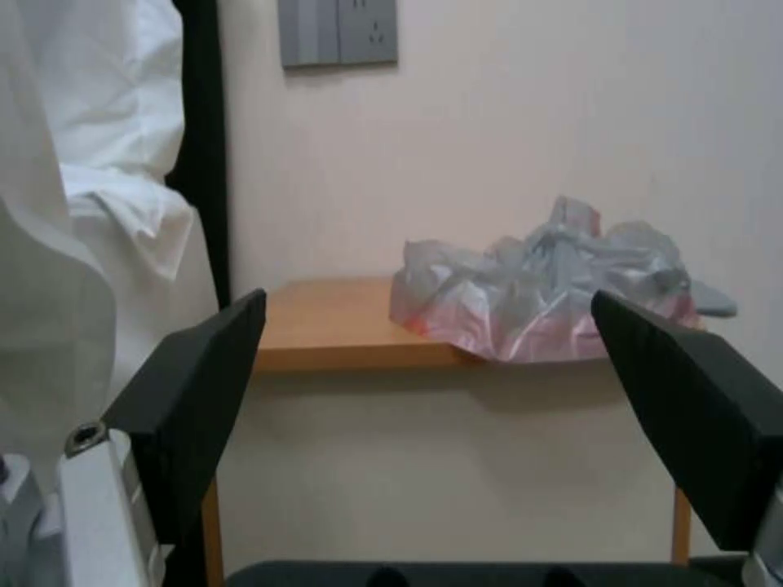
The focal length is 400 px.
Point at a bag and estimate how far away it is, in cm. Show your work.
Location: (530, 294)
Edge pixels: (407, 329), (677, 248)
Apparent size = √((677 - 407)² + (329 - 248)²) = 282 px
Actual size ≈ 19.8 cm
Depth = focal length × actual size / apparent size = 400 × 19.8 / 282 = 28.1 cm
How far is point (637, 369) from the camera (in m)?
0.099
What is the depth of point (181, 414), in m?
0.078
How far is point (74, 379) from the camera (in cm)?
15.2
